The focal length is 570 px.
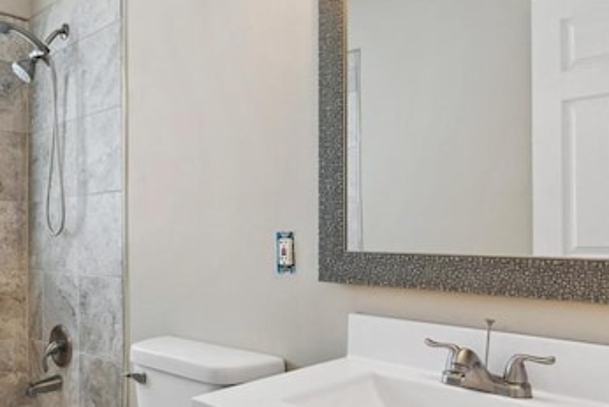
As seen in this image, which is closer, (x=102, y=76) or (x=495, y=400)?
(x=495, y=400)

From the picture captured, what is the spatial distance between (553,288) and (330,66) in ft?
2.32

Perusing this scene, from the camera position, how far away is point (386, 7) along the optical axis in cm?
137

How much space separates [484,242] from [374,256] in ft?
0.81

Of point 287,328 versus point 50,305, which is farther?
point 50,305

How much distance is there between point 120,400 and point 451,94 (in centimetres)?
152

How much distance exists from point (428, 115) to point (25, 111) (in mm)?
1990

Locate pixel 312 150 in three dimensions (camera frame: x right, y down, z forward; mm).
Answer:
(14, -134, 1479)

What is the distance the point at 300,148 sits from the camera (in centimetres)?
150

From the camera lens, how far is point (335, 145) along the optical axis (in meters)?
1.42

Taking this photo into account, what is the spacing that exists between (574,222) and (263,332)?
82 cm

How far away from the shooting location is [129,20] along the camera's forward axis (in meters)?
2.02

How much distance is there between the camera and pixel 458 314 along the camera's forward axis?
1.23 metres

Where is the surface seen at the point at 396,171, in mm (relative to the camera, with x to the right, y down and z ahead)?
(204, -71, 1349)

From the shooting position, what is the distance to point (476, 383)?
3.66ft

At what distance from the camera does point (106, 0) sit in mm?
2114

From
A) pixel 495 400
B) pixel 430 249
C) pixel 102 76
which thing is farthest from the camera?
pixel 102 76

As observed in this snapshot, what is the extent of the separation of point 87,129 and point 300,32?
1092mm

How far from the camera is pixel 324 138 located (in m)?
1.43

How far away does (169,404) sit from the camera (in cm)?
150

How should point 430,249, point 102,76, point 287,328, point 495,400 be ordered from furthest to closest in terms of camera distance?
point 102,76 > point 287,328 > point 430,249 > point 495,400

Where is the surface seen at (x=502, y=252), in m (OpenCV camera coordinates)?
(0.38, 0.10, 1.18)

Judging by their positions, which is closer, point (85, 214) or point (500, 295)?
point (500, 295)
